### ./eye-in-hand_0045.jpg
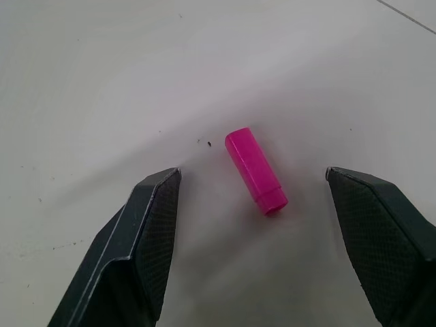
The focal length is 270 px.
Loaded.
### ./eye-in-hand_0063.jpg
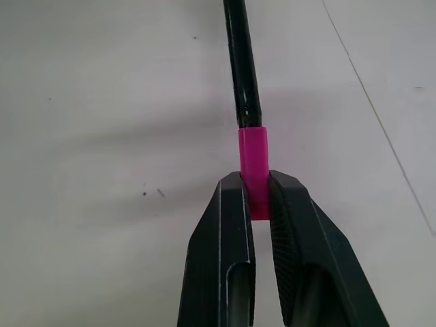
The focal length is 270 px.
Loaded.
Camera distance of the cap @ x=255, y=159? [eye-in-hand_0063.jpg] about 9.1 centimetres
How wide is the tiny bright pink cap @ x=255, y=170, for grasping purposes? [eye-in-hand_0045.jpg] about 1.1 centimetres
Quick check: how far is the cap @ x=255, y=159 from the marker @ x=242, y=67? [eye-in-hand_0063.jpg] about 3.3 centimetres
